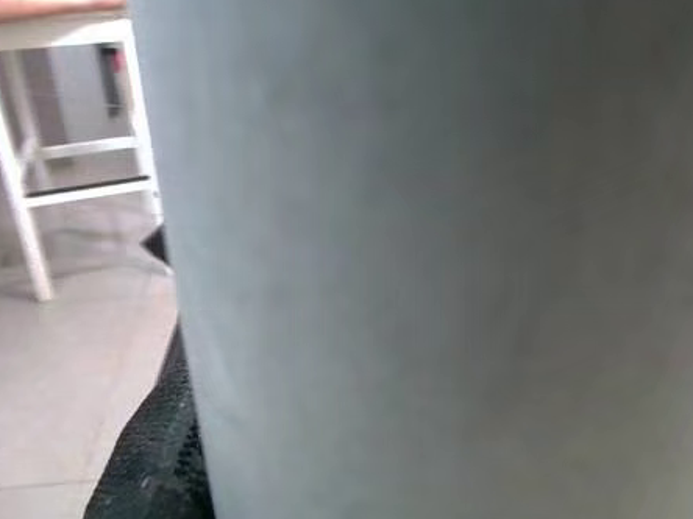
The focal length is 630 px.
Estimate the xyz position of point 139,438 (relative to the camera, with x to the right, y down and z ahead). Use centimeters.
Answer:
(-2.2, 1.9, 6.7)

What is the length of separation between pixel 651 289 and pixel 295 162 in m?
0.029

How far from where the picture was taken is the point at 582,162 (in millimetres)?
44

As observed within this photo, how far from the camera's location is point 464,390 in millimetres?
53

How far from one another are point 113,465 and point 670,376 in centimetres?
5.4

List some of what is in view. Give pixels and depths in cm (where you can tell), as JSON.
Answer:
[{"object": "white stool", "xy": [53, 130]}, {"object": "leg", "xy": [475, 223], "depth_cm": 4.7}]

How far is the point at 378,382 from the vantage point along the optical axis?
0.177 ft

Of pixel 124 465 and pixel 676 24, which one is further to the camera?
pixel 124 465

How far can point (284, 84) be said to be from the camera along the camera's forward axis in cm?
4.5

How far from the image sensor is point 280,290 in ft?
0.174

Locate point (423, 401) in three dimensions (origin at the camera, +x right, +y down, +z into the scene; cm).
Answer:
(0.6, 1.2, 5.4)

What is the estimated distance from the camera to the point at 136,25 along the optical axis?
52 mm

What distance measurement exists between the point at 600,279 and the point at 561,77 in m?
0.016

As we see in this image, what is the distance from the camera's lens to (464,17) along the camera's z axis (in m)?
0.041

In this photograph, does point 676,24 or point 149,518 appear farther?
point 149,518

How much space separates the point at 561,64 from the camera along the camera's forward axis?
4.1 centimetres
